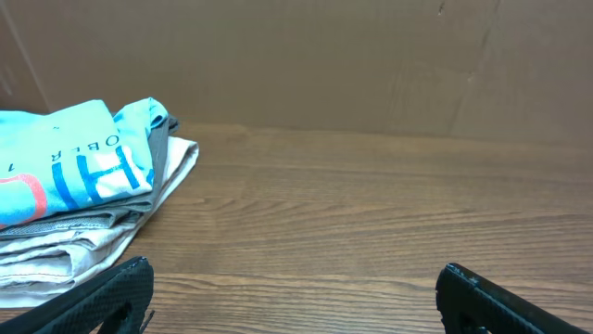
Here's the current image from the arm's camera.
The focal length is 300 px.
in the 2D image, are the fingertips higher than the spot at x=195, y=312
yes
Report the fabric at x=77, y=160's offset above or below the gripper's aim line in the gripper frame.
5.0 centimetres down
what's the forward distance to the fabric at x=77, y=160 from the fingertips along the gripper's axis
19.3 centimetres
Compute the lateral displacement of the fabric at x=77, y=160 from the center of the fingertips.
21.5 centimetres to the left
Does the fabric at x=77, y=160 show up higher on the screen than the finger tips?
yes
